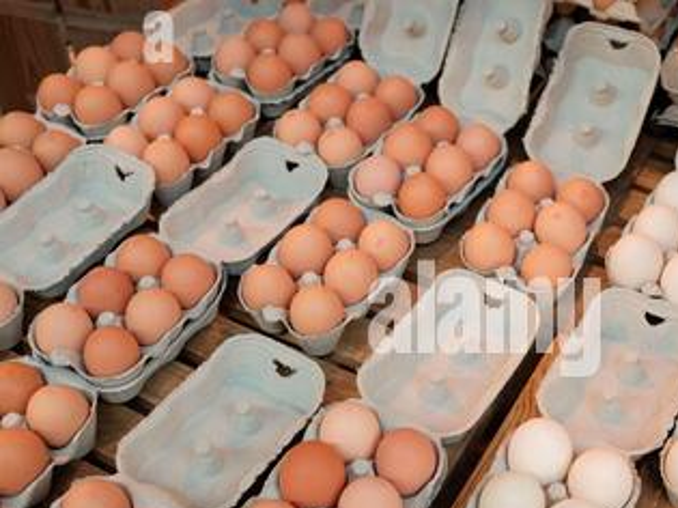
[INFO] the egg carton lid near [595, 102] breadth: 9 centimeters
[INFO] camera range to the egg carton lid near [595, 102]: 138 centimeters
